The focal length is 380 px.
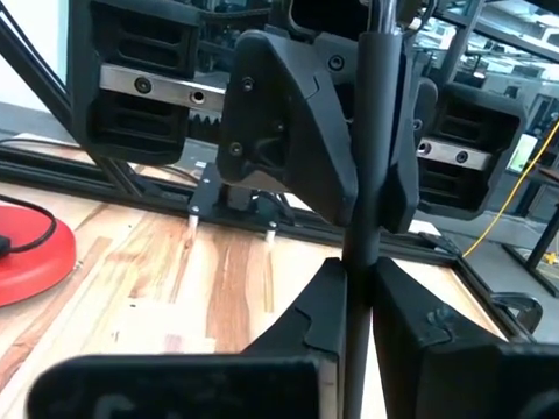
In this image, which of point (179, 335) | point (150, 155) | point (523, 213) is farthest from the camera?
point (523, 213)

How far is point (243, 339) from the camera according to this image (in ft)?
1.19

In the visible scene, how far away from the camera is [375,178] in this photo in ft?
0.31

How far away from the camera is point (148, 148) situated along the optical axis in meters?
0.15

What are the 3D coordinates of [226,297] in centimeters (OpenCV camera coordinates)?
(-5.5, 9.4, 41.2)

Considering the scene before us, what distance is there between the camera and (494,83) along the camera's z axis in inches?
135.90

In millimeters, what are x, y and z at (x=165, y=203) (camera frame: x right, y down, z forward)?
(-154, -9, 538)

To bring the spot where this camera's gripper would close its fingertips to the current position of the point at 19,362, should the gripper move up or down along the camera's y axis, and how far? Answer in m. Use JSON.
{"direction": "down", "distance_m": 0.093}

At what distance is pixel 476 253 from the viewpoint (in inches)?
117.42

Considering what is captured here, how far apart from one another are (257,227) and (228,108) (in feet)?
1.37

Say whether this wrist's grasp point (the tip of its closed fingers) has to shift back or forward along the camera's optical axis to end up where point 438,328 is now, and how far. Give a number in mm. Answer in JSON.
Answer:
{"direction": "back", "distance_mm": 45}

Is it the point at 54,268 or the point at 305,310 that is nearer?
the point at 305,310

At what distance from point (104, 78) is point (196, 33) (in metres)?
0.04

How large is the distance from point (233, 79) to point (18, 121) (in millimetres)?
3375

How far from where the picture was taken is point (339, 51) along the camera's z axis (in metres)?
0.14

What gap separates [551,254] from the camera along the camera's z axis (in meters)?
3.21

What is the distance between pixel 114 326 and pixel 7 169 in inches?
11.96

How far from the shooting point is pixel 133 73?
137 millimetres

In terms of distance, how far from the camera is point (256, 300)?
0.42m

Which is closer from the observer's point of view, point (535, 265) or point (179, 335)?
point (179, 335)

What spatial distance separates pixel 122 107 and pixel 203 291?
0.29 meters

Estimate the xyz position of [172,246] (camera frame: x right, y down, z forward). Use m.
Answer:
(-0.128, 0.045, 0.476)

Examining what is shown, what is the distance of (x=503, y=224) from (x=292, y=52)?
3962 mm

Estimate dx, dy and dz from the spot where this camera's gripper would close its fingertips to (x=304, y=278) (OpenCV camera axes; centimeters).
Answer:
(1.1, 7.0, 37.2)

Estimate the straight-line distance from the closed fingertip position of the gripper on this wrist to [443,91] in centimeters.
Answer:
10.0

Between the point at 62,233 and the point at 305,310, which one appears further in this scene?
the point at 62,233

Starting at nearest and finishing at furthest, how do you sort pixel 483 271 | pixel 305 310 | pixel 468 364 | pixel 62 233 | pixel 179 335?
pixel 468 364 → pixel 305 310 → pixel 179 335 → pixel 62 233 → pixel 483 271
